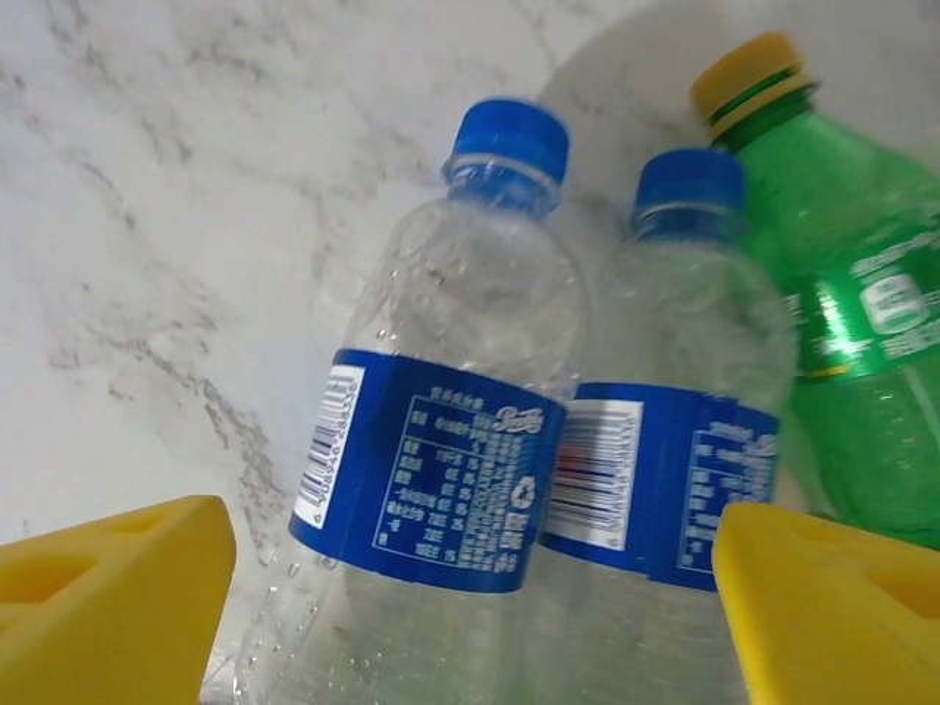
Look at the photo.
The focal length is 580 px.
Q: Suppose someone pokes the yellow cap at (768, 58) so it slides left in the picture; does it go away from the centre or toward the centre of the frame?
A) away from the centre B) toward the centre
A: B)
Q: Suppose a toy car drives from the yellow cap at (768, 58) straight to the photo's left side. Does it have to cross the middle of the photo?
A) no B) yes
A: B)
